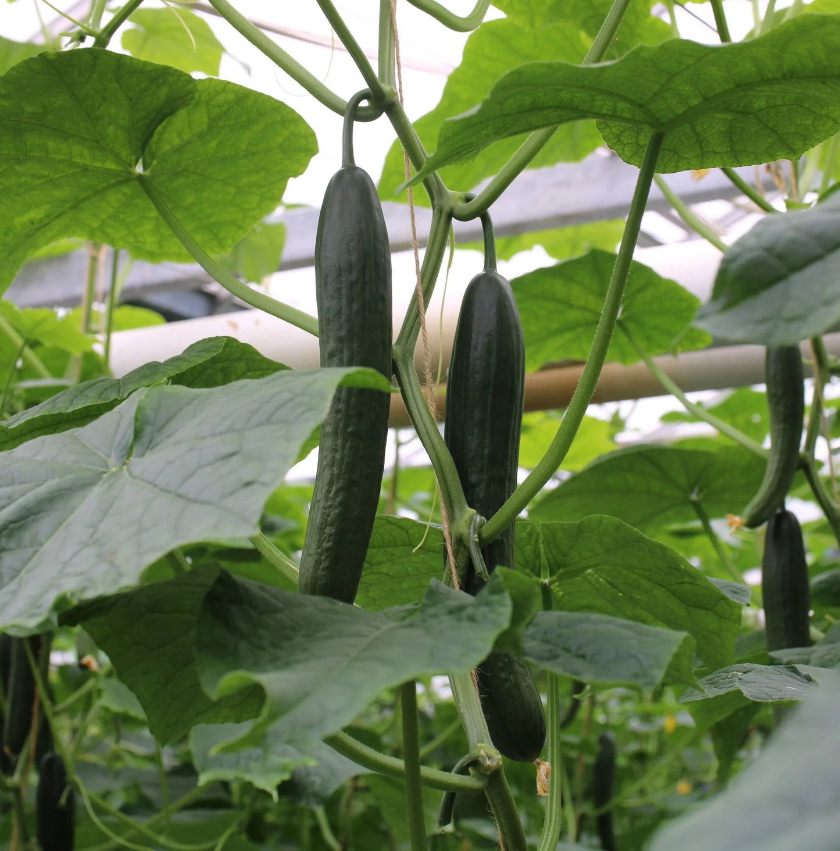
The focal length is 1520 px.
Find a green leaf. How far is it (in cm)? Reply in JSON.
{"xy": [335, 650], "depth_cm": 81.4}
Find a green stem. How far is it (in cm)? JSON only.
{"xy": [591, 362], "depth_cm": 98.7}
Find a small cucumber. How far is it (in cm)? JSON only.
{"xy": [779, 431], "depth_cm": 143.6}
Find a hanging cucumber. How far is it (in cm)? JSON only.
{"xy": [490, 477], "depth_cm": 100.3}
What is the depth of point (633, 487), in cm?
175.9
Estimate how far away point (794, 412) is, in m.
1.431
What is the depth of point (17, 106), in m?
1.178
